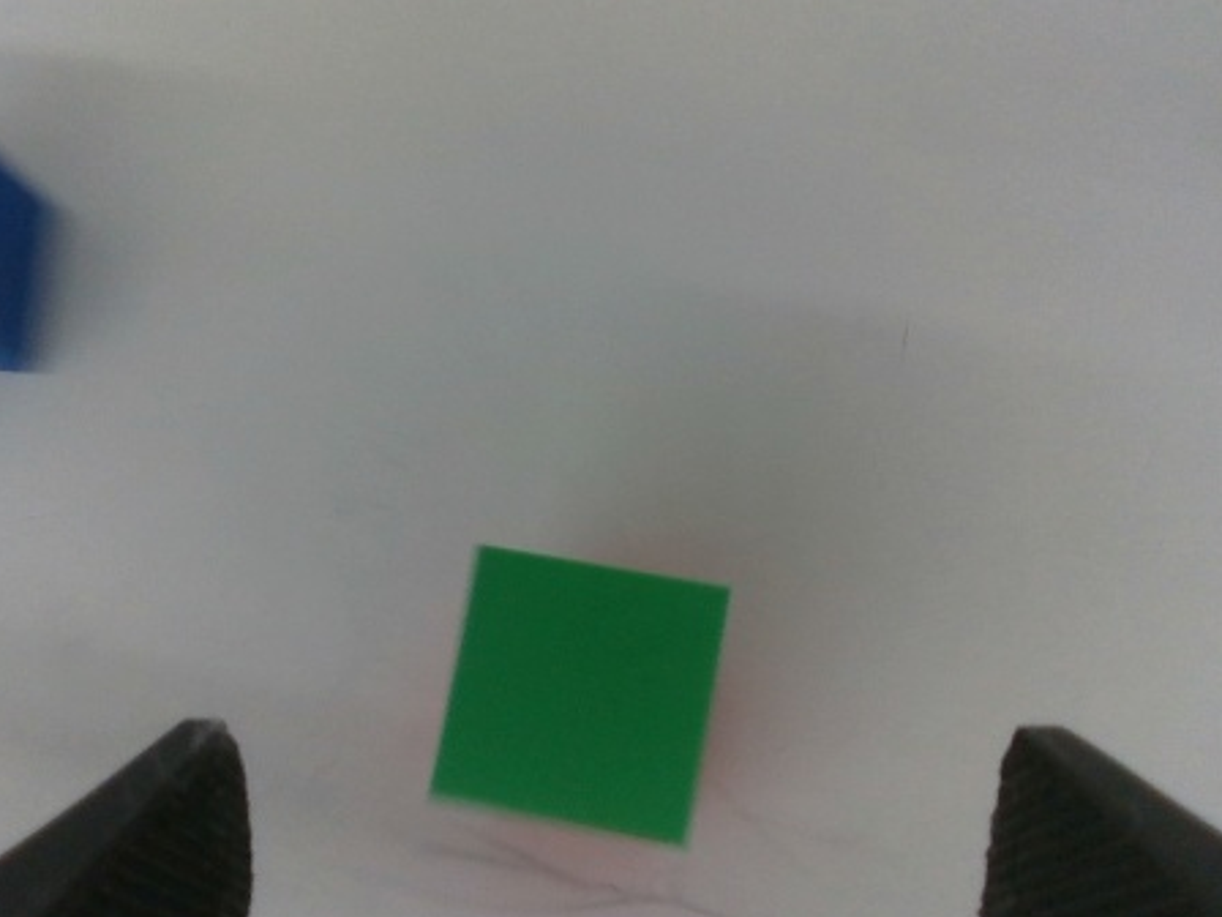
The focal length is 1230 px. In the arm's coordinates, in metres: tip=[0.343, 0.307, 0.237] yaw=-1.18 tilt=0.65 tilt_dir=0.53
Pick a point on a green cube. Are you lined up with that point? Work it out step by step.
Green cube: pixel (579, 694)
Going straight down, the gripper lands at: (652, 829)
Gap right in the image ≈ -0.013 m
Gap up in the image ≈ 0.025 m
Image right, in the arm's axes = (cos(yaw), sin(yaw)) = (cos(-1.18), sin(-1.18)) = (0.381, -0.925)
Image up, in the arm's axes = (-sin(yaw), cos(yaw)) = (0.925, 0.381)
Move = gap right × image right + gap up × image up = -0.013 × (0.381, -0.925) + 0.025 × (0.925, 0.381) = (0.018, 0.022) m
New position = tip + move = (0.343, 0.307) + (0.018, 0.022) = (0.361, 0.329) m
Length of the move = √(0.018² + 0.022²) = 0.028 m
Lined up (within 0.02 m)? 0.028 ≥ 0.02, so no
